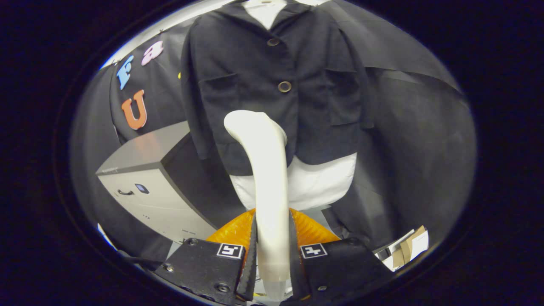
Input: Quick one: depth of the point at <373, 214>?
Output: 59.6 centimetres.
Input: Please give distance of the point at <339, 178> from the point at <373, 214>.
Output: 62.3 centimetres.
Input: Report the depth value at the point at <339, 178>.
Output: 32.2 centimetres.
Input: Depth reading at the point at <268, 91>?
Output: 22.5 centimetres.
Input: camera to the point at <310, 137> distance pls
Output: 27.0 centimetres.
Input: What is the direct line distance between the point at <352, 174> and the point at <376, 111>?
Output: 38.0 centimetres.
